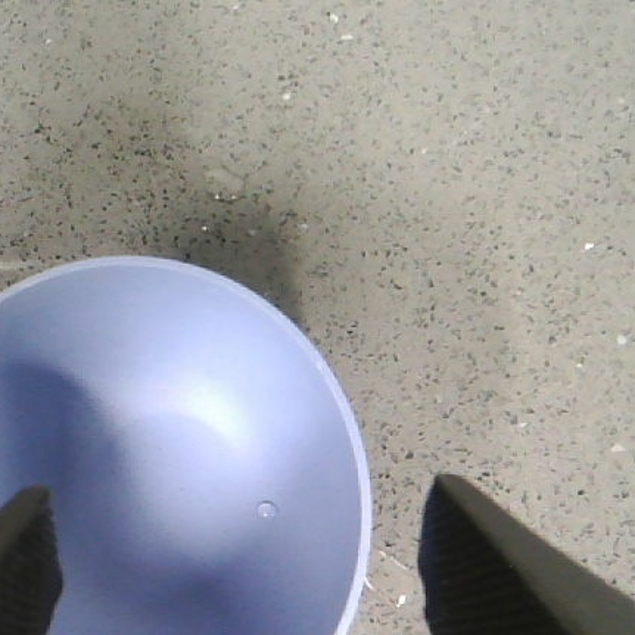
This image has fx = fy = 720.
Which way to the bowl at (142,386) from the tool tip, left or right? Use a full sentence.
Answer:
To line up with the bowl, the gripper must shift left.
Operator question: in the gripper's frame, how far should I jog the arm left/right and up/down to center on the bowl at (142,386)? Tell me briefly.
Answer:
You'd move 3.8 cm left and 4.3 cm down.
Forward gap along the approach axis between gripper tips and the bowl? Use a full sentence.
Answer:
Measured along the approach axis, the fingertips are short of the bowl by 15.4 cm.
